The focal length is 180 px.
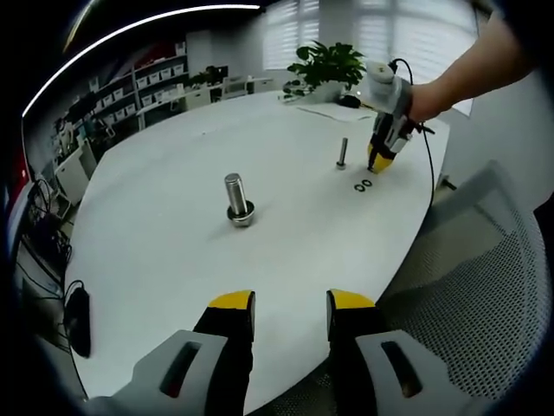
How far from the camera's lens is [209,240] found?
222 mm

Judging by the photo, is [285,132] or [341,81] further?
[341,81]

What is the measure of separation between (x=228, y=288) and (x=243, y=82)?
3.571m

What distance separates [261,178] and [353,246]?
189 millimetres

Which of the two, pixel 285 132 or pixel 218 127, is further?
pixel 218 127

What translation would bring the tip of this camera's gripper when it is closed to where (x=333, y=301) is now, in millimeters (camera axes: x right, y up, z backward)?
(29, -1, 31)

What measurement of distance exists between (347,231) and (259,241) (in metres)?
0.114

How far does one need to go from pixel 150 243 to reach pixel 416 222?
0.411 meters

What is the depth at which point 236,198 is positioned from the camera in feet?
0.698

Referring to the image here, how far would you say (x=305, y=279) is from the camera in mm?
186

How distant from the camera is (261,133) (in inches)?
18.81

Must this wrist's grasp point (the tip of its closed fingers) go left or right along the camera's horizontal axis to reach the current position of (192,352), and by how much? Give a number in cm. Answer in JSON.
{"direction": "left", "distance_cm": 3.6}

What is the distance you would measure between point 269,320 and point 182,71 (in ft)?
19.310

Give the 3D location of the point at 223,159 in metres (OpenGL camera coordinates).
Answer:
(-0.139, 0.114, -0.374)

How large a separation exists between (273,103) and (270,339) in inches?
35.69

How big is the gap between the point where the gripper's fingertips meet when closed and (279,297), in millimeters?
61

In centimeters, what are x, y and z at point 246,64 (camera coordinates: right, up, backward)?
(-101.2, 362.2, -338.9)

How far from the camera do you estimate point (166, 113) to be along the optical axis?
347.7cm

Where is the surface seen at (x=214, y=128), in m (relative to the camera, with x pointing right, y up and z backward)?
(-0.244, 0.275, -0.536)

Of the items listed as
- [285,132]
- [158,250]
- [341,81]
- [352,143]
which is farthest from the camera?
[341,81]

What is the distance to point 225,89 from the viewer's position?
2.632 meters

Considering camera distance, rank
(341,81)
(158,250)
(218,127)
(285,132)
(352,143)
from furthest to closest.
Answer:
(341,81), (218,127), (285,132), (352,143), (158,250)

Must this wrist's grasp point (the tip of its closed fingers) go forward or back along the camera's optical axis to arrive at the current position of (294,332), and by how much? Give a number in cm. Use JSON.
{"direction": "forward", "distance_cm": 2.2}

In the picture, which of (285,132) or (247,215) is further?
(285,132)

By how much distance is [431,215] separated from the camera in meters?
0.248

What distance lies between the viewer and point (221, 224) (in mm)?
241

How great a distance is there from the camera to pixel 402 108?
20.4 centimetres
